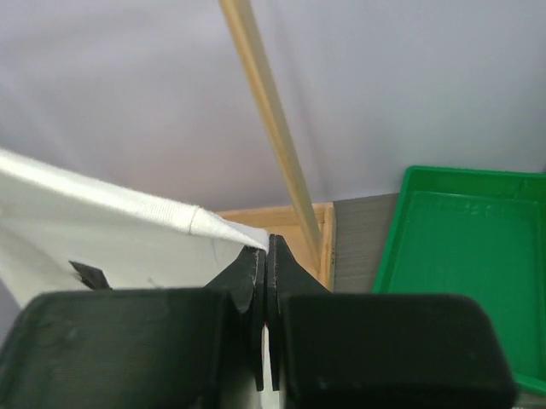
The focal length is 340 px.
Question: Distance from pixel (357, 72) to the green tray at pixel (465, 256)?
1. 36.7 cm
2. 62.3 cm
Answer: 1

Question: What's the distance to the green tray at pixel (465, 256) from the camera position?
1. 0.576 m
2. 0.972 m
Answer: 1

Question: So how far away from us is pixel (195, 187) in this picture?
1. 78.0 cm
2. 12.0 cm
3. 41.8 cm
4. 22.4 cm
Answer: 1

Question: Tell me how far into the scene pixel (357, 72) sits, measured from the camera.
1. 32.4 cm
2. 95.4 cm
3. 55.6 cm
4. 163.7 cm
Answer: 3

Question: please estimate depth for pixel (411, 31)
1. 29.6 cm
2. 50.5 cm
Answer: 2

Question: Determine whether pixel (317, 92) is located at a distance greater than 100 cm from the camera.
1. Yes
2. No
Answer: 2

